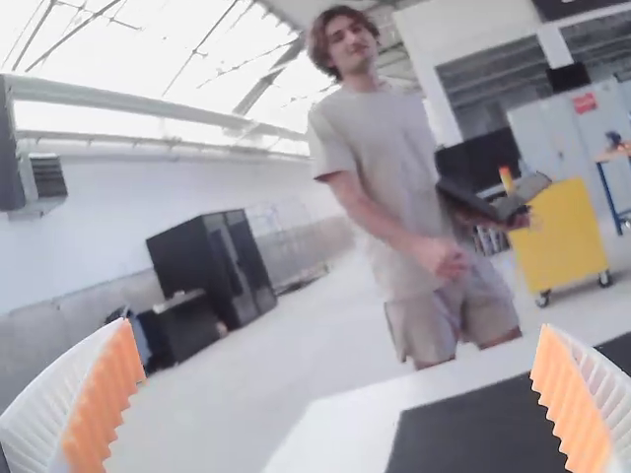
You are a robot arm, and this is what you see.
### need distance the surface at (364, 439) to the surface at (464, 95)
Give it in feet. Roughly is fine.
~21 ft

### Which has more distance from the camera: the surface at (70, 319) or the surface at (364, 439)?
the surface at (70, 319)

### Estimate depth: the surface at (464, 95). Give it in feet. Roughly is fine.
~22 ft

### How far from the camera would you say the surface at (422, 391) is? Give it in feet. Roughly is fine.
~3 ft

